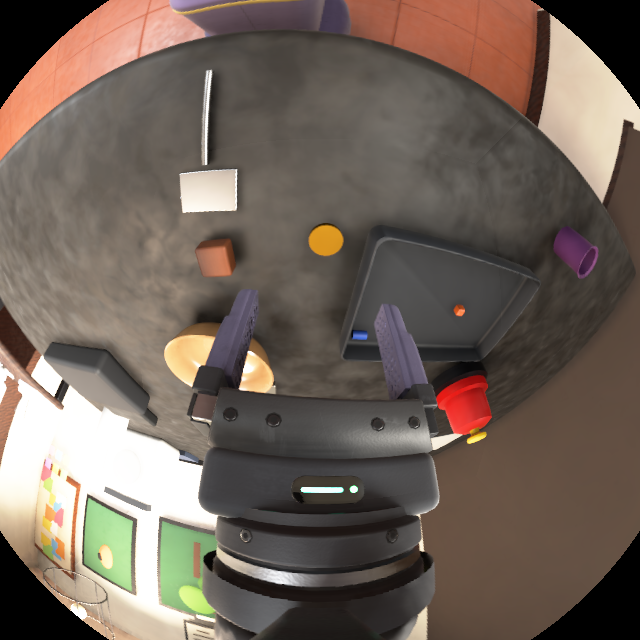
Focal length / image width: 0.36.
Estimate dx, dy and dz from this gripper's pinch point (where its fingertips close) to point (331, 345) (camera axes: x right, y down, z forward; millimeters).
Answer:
(15, 39, 157)

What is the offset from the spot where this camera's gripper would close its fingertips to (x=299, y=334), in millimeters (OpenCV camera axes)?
(-24, 24, 140)

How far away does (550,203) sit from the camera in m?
0.137

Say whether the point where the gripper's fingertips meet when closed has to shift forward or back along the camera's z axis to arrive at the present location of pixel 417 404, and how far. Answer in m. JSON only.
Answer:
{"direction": "back", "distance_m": 0.059}

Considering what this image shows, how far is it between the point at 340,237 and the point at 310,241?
25 mm

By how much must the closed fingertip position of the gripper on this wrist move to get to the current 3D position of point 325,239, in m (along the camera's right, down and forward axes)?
(0.005, -0.058, 0.050)

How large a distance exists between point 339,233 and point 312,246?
0.025 meters

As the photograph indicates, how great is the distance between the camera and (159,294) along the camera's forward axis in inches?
8.54

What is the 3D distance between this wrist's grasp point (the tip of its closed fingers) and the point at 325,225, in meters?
0.079

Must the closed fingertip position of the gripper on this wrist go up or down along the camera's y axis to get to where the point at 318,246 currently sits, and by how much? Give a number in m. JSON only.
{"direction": "up", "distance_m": 0.054}

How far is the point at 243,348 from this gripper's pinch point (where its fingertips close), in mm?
50

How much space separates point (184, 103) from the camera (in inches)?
3.64

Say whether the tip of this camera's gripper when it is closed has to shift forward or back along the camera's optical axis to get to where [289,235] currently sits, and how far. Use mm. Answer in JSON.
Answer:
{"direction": "forward", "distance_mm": 52}

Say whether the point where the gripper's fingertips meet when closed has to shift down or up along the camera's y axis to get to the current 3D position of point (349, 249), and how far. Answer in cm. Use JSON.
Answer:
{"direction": "up", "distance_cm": 5.4}

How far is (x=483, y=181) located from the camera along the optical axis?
0.140 meters

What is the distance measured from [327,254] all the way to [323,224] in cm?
2.7

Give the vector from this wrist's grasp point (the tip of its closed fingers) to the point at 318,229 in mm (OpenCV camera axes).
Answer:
(-1, -64, 43)

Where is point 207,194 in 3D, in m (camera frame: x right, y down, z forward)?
(-0.087, -0.097, 0.146)

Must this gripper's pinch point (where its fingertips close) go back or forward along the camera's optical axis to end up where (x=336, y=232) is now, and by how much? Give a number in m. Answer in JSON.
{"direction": "forward", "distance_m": 0.046}

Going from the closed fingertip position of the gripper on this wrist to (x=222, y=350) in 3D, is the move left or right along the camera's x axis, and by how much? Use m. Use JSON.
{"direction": "left", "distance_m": 0.039}
